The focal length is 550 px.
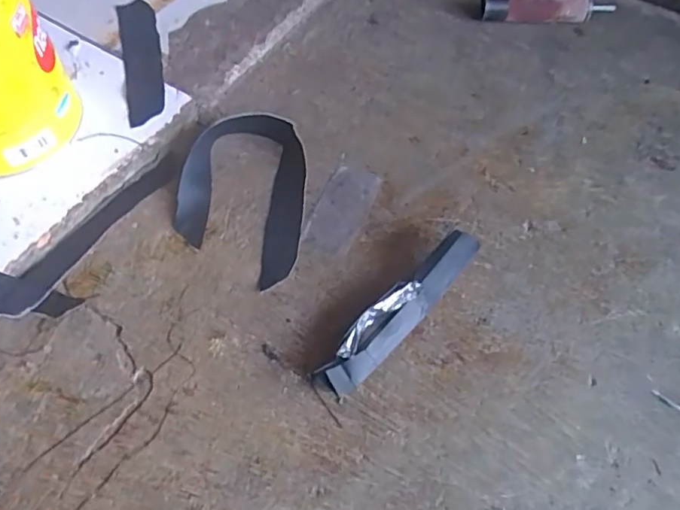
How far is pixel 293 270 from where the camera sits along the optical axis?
0.510 meters

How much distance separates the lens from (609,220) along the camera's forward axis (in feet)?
1.775

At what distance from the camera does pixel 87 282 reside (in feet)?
1.628

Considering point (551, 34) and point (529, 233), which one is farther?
point (551, 34)

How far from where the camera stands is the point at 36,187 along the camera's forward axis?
532 mm

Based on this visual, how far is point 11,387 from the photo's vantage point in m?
0.449

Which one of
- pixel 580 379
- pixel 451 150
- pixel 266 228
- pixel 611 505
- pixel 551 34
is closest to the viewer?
pixel 611 505

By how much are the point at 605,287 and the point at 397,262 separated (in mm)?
193

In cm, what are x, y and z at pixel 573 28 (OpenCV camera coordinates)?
(29.8, -28.9, 69.8)

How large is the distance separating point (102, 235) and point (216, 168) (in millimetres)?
131

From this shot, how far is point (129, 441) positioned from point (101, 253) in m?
0.180

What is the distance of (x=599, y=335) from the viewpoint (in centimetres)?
47.8

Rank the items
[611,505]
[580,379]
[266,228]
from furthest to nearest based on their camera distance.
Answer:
[266,228] > [580,379] > [611,505]

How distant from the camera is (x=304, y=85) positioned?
0.636m

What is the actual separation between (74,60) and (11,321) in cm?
30.8

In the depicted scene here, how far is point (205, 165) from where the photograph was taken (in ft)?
1.820

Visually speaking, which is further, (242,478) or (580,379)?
(580,379)

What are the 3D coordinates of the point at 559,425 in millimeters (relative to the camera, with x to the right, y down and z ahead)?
(176, 137, 438)

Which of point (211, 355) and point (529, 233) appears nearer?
point (211, 355)

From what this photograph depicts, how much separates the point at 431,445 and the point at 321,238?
211mm

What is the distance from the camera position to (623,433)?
433 millimetres

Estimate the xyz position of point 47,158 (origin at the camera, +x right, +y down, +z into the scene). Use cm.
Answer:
(-28.7, -9.5, 54.3)

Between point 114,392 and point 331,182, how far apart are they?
0.918 ft
